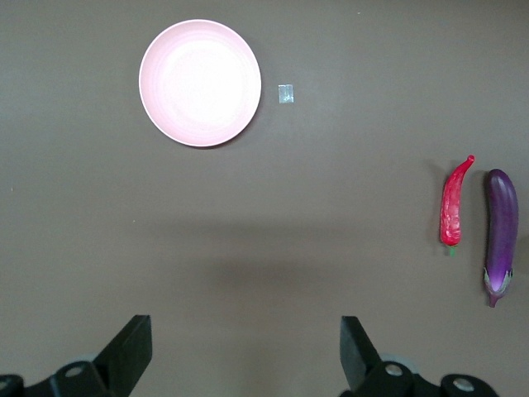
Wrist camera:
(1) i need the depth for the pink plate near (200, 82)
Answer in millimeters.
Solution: The camera is 529 mm from the pink plate near (200, 82).
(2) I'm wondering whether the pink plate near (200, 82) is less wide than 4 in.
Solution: nope
